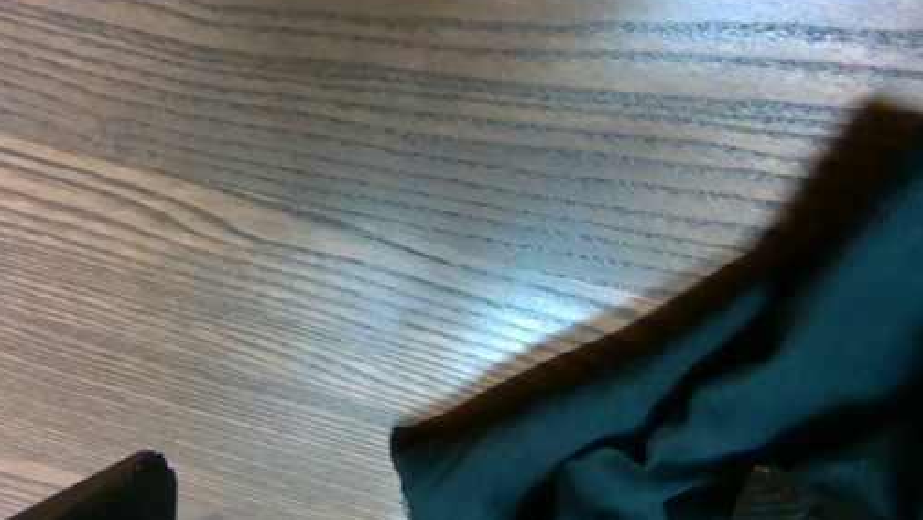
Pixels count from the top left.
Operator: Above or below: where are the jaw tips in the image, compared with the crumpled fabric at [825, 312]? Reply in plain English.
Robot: In the image, the jaw tips are below the crumpled fabric at [825, 312].
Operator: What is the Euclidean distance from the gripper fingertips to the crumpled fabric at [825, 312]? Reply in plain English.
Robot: Approximately 4.6 inches.
